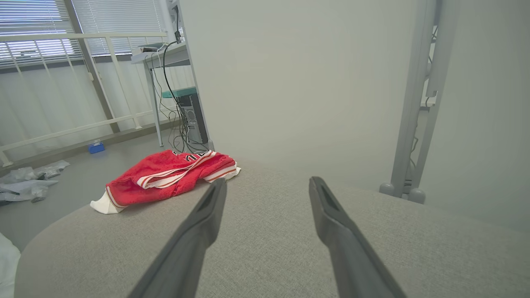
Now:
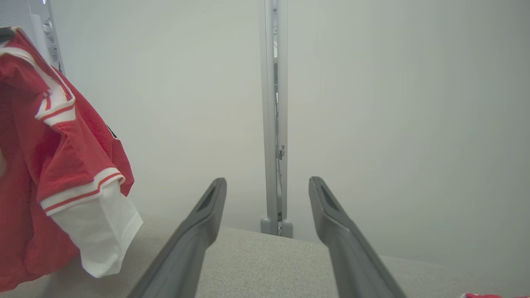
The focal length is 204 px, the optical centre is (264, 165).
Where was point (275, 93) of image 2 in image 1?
[433, 20]
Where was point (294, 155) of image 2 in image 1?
[449, 108]
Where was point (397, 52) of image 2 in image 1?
out of view
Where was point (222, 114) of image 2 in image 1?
[349, 56]
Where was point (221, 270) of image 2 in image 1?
[380, 236]
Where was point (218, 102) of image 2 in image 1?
[344, 42]
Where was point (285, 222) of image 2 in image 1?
[414, 191]
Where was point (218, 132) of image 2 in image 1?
[340, 80]
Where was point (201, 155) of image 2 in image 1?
[315, 108]
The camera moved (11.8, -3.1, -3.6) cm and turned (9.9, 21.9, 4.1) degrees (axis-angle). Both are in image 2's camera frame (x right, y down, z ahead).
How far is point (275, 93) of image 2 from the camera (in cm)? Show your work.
Match in image 1: (433, 20)
Lens distortion: too large to triangulate
Estimated depth ~ 60.0 cm
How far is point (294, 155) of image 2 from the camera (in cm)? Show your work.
Match in image 1: (449, 108)
Lens distortion: too large to triangulate
Estimated depth ~ 61.7 cm
